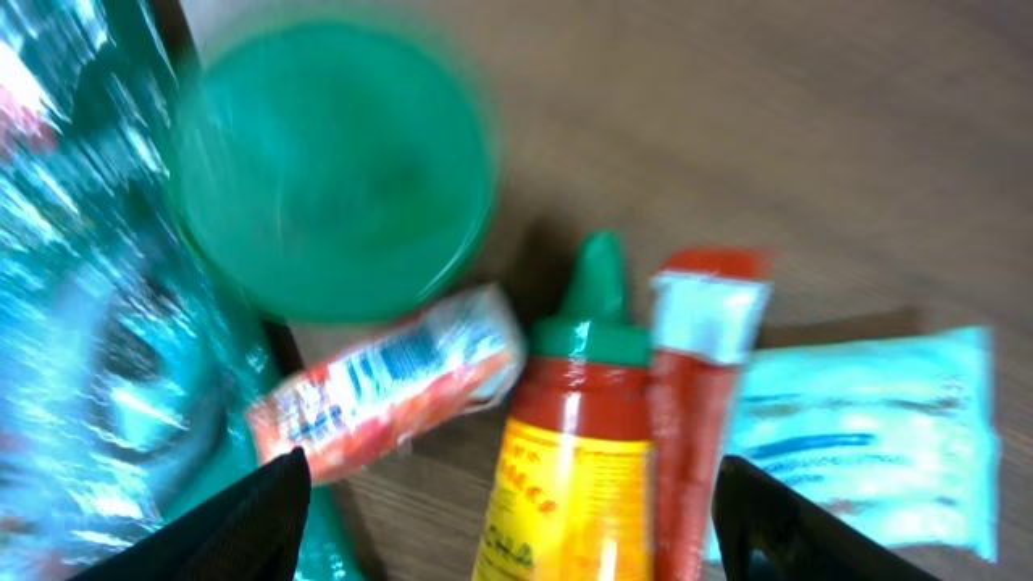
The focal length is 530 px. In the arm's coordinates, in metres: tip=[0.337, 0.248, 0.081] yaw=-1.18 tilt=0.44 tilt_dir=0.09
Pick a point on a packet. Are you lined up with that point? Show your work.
Packet: at (431, 372)
Spot straight below the gripper: (487, 415)
Gap right in the picture ≈ -0.015 m
Gap up in the picture ≈ 0.013 m
Picture right, in the arm's axes = (cos(yaw), sin(yaw)) = (cos(-1.18), sin(-1.18)) = (0.381, -0.925)
Picture up, in the arm's axes = (-sin(yaw), cos(yaw)) = (0.925, 0.381)
Move = gap right · picture right + gap up · picture up = -0.015 · (0.381, -0.925) + 0.013 · (0.925, 0.381) = (0.006, 0.019) m
New position = tip + move = (0.337, 0.248) + (0.006, 0.019) = (0.343, 0.267) m
Length of the move = √(0.006² + 0.019²) = 0.01992 m
Lined up (within 0.02 m)? 0.01992 < 0.02, so yes
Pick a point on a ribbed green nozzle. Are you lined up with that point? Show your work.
Ribbed green nozzle: at (589, 333)
Spot straight below the gripper: (487, 415)
Gap right in the picture ≈ 0.030 m
Gap up in the picture ≈ 0.021 m
Picture right, in the arm's axes = (cos(yaw), sin(yaw)) = (cos(-1.18), sin(-1.18)) = (0.381, -0.925)
Picture up, in the arm's axes = (-sin(yaw), cos(yaw)) = (0.925, 0.381)
Move = gap right · picture right + gap up · picture up = 0.030 · (0.381, -0.925) + 0.021 · (0.925, 0.381) = (0.031, -0.020) m
New position = tip + move = (0.337, 0.248) + (0.031, -0.020) = (0.368, 0.228) m
Length of the move = √(0.031² + (-0.020)²) = 0.037 m
Lined up (within 0.02 m)? 0.037 ≥ 0.02, so no
